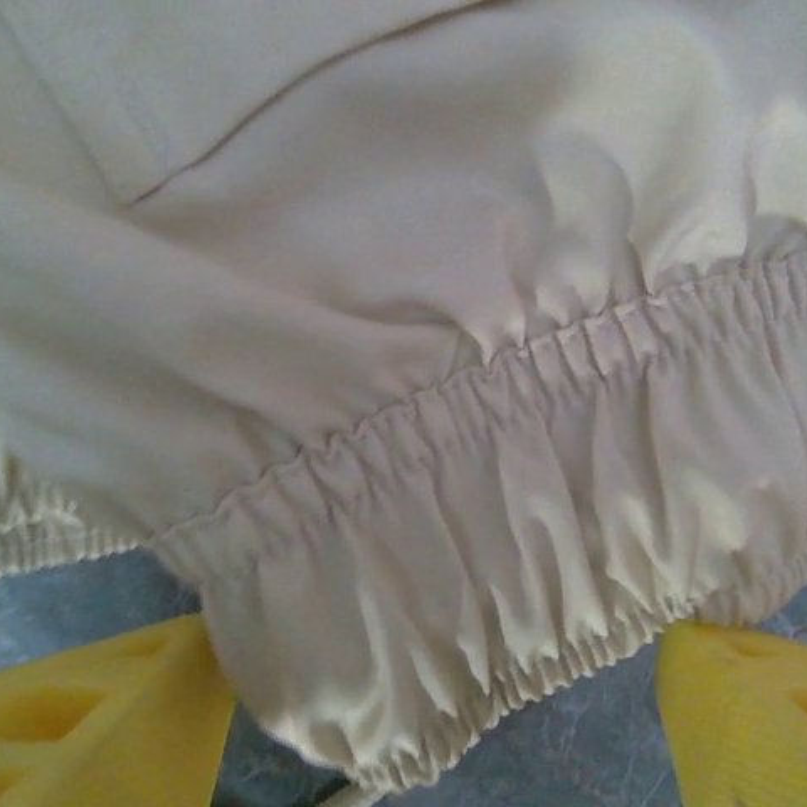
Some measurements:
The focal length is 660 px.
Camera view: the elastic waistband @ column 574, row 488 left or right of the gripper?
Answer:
right
